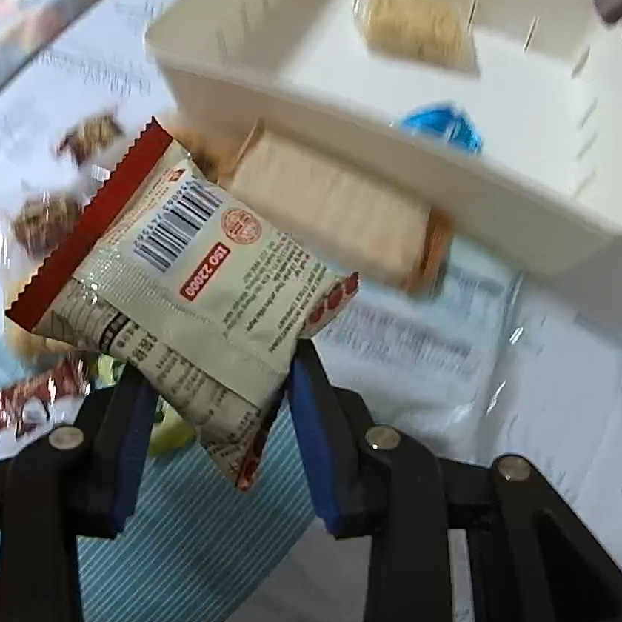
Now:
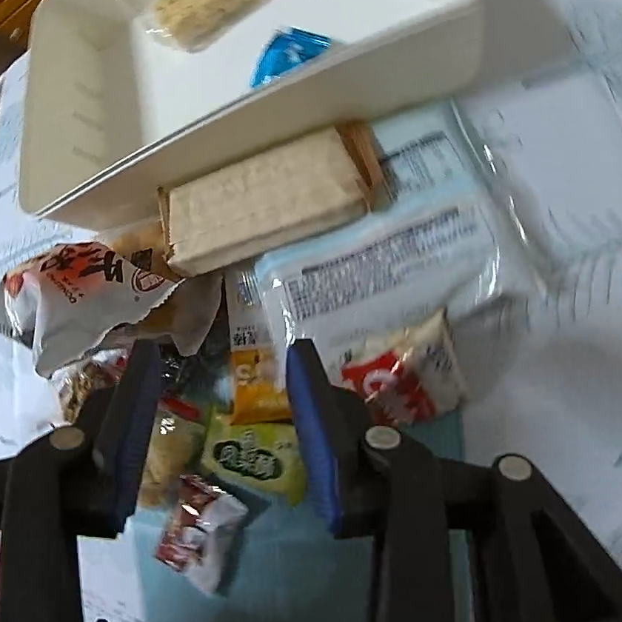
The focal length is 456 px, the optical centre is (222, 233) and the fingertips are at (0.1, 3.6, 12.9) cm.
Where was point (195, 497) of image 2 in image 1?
[64, 381]
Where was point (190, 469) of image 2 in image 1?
[82, 358]
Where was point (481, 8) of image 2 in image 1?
[609, 241]
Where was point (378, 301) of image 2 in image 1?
[361, 362]
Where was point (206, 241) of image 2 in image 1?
[267, 194]
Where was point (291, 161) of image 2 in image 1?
[380, 202]
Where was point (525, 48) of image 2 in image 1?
[599, 293]
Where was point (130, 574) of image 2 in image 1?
out of view
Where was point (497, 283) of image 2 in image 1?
[451, 429]
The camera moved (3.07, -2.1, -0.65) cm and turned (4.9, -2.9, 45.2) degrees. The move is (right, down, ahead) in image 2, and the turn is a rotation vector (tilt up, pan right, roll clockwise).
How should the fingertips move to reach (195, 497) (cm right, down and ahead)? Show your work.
Match in image 1: (64, 381)
Lens distortion: large, but it has little effect on this depth
Corrected for the turn = (64, 381) rotated by (-4.9, 2.9, -45.2) degrees = (252, 483)
Parallax in x = 252 − 195 = 57 px
Pixels from centre = 252 − 222 = 30 px
Depth = (focal length × move right − pixels from centre × move ahead) ÷ parallax = (456 × 3.07 − 30 × (-0.65)) ÷ 57 = (1399.92 − (-19.5)) ÷ 57 = 1419.42 ÷ 57 = 24.9 cm
Right of the camera ≈ -1.7 cm
Down from the camera ≈ 16.4 cm
From the fingertips = (right, down, depth) − fingertips = (-1.7, 16.4, 24.9) − (0.1, 3.6, 12.9) = (-1.8, 12.8, 12.0) cm
Between the fingers? no
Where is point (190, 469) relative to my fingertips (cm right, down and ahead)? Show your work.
Match in image 1: (82, 358)
Lens distortion: large, but it has little effect on this depth
Corrected for the turn = (82, 358) rotated by (-4.9, 2.9, -45.2) degrees = (248, 452)
Parallax in x = 248 − 190 = 58 px
Pixels from centre = 248 − 222 = 26 px
Depth = (focal length × move right − pixels from centre × move ahead) ÷ parallax = (456 × 3.07 − 26 × (-0.65)) ÷ 58 = (1399.92 − (-16.9)) ÷ 58 = 1416.82 ÷ 58 = 24.4 cm
Right of the camera ≈ -1.9 cm
Down from the camera ≈ 13.9 cm
From the fingertips = (right, down, depth) − fingertips = (-1.9, 13.9, 24.4) − (0.1, 3.6, 12.9) = (-2.0, 10.3, 11.5) cm
Between the fingers? no
